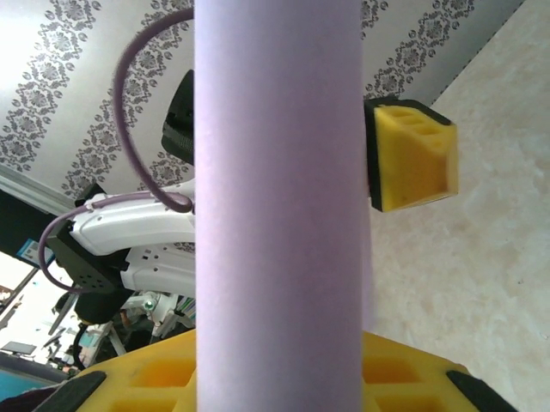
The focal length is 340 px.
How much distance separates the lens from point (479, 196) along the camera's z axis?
17.30 inches

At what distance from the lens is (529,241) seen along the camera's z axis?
356mm

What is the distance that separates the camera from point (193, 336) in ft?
0.261

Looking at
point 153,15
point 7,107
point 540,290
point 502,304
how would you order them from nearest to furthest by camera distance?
point 540,290
point 502,304
point 153,15
point 7,107

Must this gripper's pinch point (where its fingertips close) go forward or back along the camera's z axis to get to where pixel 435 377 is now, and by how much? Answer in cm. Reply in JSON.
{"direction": "back", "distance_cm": 3.1}

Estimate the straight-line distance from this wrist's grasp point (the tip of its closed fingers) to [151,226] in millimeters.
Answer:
300

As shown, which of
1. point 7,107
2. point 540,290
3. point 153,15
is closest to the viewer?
point 540,290

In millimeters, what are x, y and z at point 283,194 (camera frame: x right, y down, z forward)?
(1, -2, 51)

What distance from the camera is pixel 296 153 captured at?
0.170ft

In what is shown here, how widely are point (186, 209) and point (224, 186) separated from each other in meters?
0.290

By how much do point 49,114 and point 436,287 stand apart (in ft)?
2.386

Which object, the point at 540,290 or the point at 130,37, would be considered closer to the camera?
the point at 540,290

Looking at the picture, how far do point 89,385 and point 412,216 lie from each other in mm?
527

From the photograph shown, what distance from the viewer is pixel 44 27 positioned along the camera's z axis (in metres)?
0.573

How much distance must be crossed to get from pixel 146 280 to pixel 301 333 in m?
0.421

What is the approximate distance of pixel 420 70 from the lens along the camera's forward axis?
66.4 centimetres

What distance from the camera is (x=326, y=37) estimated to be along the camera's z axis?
5.3 cm

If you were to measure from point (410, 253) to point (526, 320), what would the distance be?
0.593ft

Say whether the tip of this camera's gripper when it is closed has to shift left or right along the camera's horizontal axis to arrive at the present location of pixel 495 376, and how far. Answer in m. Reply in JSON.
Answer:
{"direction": "right", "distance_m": 0.210}

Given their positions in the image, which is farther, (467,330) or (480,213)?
(480,213)

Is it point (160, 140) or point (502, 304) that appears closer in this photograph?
point (502, 304)

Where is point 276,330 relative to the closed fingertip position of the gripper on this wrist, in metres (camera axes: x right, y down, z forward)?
(0.000, -0.017, -0.043)

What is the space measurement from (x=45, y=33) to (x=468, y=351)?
0.785 m

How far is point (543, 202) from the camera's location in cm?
36.4

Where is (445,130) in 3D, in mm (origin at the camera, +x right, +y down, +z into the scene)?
(77, -36, 152)

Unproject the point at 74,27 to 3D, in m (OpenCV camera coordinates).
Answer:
(-0.346, -0.314, 0.576)

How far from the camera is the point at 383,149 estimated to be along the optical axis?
0.582 ft
